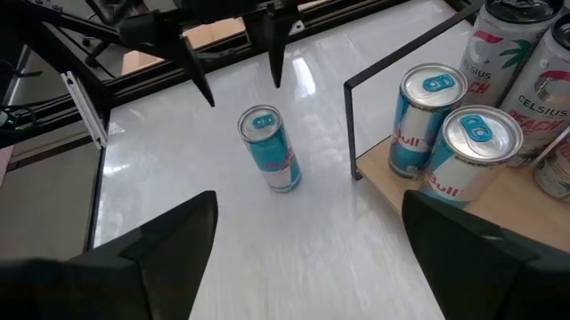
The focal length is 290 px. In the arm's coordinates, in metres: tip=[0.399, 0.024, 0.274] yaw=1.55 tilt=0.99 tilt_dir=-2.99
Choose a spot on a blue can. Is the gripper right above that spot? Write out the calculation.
Blue can: at (434, 83)
Where the gripper would land: (354, 309)
Error right in the image ~ 0.099 m
Error up in the image ~ 0.147 m
Image right, in the arm's axes = (cos(yaw), sin(yaw)) = (cos(1.55), sin(1.55)) = (0.021, 1.000)
Image up, in the arm's axes = (-sin(yaw), cos(yaw)) = (-1.000, 0.021)
Move = error right * image right + error up * image up = 0.099 * (0.021, 1.000) + 0.147 * (-1.000, 0.021) = (-0.145, 0.102) m
New position = tip + move = (0.399, 0.024) + (-0.145, 0.102) = (0.254, 0.126) m
Distance to move = sqrt((-0.145)**2 + 0.102**2) = 0.177 m
Lined up (within 0.02 m)? 0.177 >= 0.02, so no
